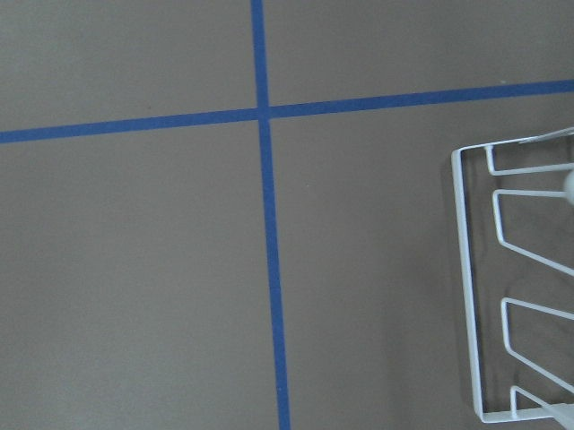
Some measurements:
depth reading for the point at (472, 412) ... 35.5 cm
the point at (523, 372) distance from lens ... 34.9 cm
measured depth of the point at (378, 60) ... 34.6 cm
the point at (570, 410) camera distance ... 34.5 cm
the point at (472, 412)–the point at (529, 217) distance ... 17.3 cm
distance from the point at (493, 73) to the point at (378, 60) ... 9.5 cm
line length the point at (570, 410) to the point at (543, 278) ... 11.4 cm
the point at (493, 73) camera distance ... 34.3 cm
